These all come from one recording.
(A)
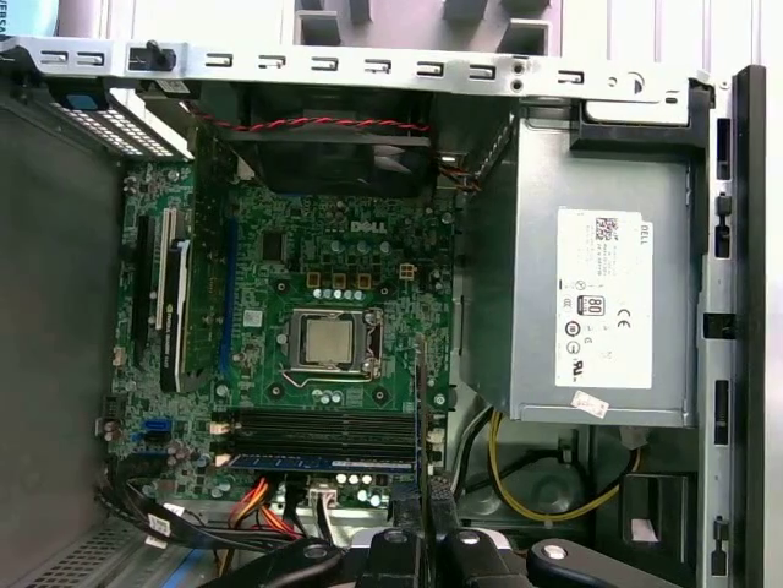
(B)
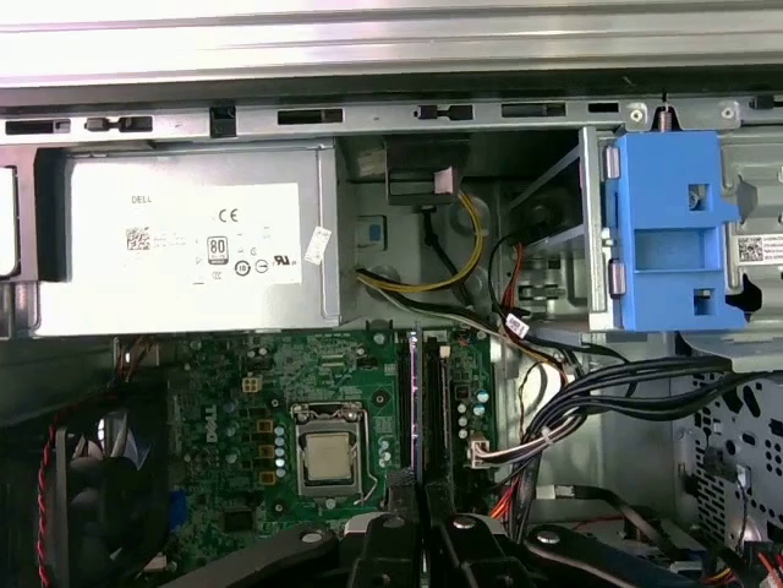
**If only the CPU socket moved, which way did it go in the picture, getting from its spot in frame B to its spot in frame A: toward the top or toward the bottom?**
toward the top

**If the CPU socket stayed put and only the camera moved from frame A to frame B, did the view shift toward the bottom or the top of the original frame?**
the top

